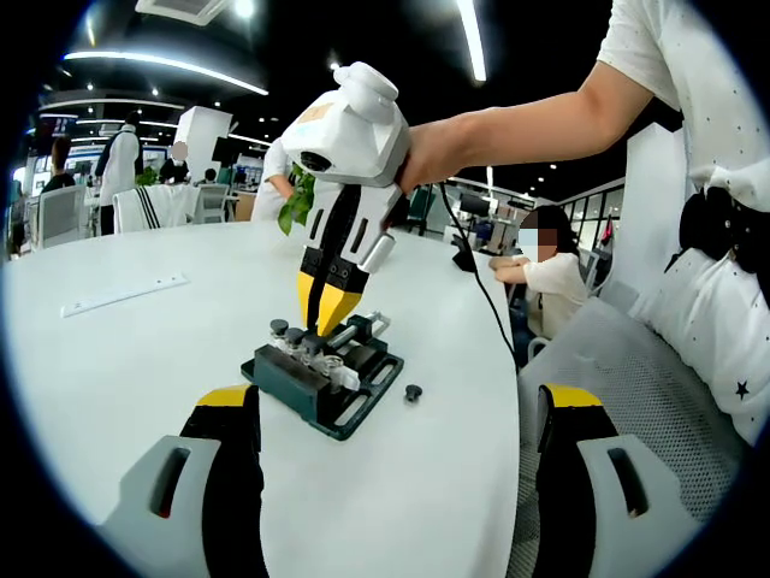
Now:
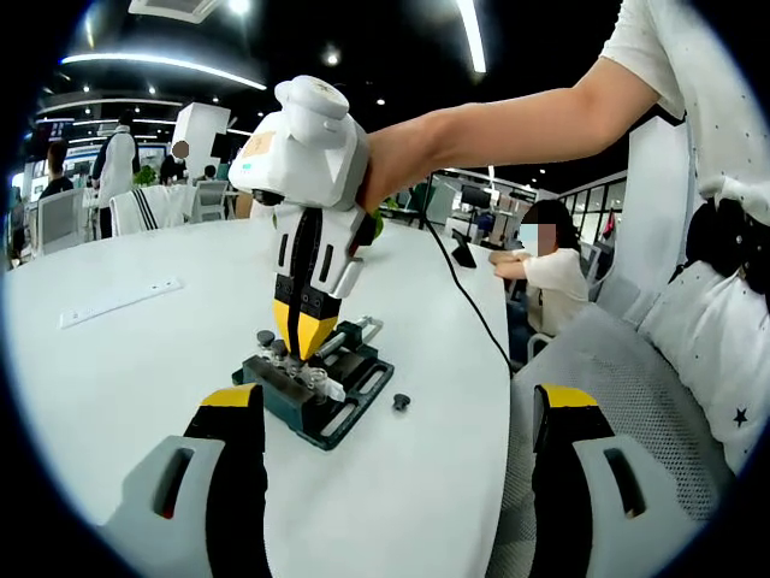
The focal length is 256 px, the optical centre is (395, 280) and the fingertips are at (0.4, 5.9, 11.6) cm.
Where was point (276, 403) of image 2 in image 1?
[289, 393]
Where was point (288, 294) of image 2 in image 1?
[315, 265]
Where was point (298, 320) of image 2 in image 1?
[322, 292]
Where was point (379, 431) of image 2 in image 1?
[391, 422]
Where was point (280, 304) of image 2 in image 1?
[305, 276]
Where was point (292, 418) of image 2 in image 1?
[306, 407]
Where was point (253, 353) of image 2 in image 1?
[265, 342]
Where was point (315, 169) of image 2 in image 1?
[364, 140]
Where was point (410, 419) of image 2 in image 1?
[422, 410]
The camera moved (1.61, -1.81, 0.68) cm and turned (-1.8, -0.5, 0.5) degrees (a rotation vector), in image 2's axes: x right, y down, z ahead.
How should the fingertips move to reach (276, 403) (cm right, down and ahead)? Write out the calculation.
Same point in image 1: (289, 393)
Lens distortion: too large to triangulate
Depth: about 19.1 cm
Right of the camera: about -10.6 cm
Down from the camera: about 11.0 cm
Offset = (right, down, depth) - fingertips = (-10.6, 11.0, 19.1) - (0.4, 5.9, 11.6) = (-11.0, 5.1, 7.5) cm
Is that point where the fingertips would close? no
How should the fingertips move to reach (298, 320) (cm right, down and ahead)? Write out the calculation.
Same point in image 1: (322, 292)
Lens distortion: too large to triangulate
Depth: about 18.9 cm
Right of the camera: about -7.5 cm
Down from the camera: about 3.2 cm
Offset = (right, down, depth) - fingertips = (-7.5, 3.2, 18.9) - (0.4, 5.9, 11.6) = (-7.9, -2.7, 7.3) cm
Is that point where the fingertips would close? no
